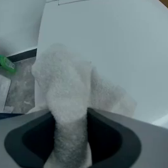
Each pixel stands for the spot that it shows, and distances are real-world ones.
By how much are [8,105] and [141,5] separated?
997mm

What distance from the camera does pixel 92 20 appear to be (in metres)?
0.188

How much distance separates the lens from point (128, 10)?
192mm

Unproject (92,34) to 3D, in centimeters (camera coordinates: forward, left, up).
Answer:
(17.7, -1.9, 10.0)

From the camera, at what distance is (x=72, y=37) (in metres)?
0.178

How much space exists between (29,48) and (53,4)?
1.914 ft

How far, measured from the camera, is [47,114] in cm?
9.1

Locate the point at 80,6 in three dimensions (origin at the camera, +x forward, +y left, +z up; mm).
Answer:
(208, 5, 215)

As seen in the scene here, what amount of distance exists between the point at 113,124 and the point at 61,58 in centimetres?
8.7

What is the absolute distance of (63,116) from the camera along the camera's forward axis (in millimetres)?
97

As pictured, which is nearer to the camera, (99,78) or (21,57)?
(99,78)

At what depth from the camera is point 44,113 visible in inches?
3.54

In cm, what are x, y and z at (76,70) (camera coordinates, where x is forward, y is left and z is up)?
(10.9, 0.9, 1.6)

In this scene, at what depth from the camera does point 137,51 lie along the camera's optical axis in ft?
0.522

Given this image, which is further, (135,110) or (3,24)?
(3,24)

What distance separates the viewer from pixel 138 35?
6.61 inches

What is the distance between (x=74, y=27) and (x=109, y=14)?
9.8 centimetres

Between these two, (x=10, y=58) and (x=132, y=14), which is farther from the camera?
(x=10, y=58)

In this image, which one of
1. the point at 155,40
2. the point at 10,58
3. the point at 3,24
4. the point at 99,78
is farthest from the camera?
the point at 10,58

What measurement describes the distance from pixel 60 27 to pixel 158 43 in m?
0.222

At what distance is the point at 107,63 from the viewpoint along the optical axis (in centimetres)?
15.8

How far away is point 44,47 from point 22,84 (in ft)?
2.220

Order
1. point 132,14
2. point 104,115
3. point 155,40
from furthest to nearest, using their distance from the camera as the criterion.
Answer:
point 132,14 > point 155,40 > point 104,115
